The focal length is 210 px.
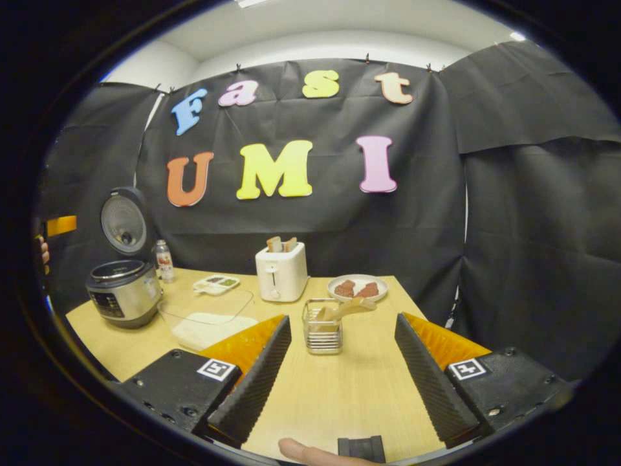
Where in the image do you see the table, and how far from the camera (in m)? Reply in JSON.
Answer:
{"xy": [338, 388], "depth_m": 0.253}

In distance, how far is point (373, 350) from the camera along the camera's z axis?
35.3cm

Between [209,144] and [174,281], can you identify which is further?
[209,144]

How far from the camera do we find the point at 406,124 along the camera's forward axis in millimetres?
809

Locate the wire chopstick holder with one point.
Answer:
[322,327]

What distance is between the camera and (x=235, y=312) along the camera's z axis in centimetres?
53.7

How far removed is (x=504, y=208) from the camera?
0.548m

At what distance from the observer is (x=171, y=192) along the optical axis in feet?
3.134

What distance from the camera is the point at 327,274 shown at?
0.951 meters

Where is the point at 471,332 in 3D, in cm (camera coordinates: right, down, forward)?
(76.0, 55.8, 68.1)

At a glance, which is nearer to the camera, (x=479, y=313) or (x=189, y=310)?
(x=189, y=310)

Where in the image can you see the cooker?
(121, 294)

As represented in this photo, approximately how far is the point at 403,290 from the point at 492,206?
55.8 centimetres

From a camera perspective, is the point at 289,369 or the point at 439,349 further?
the point at 289,369

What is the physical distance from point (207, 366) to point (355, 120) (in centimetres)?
109.1

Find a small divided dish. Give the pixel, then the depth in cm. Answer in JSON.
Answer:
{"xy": [218, 283], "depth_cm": 75.3}

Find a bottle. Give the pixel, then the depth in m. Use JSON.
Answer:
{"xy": [165, 259], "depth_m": 0.715}

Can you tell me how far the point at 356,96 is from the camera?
0.868 meters

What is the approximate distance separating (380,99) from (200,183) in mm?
1045

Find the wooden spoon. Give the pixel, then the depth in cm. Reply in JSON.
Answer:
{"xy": [348, 308], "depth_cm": 31.4}

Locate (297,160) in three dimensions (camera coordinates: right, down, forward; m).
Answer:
(-0.067, -0.382, 0.929)

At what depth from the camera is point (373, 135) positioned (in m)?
0.867

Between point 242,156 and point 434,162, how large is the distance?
3.033 feet
